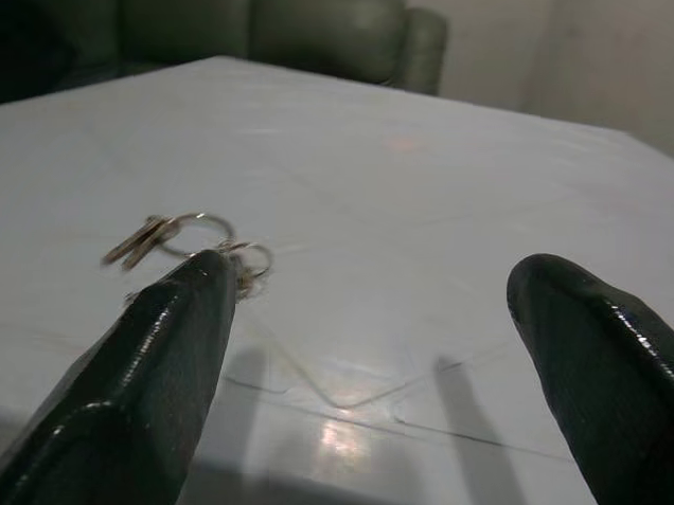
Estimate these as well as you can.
Depth reading at point (453,318) in mm? Format: JSON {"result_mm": 209}
Camera distance of point (67,311) in mm? Format: JSON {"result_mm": 180}
Please estimate how far point (492,412) lies from the keys at pixel (188,240). (in mm) Format: JSON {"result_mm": 172}
Find the distance between point (609,427) and the camera. (in mm) Format: JSON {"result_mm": 69}
Tell me: point (492,412) or point (154,209), which is nearer the camera? Format: JSON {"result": "point (492,412)"}
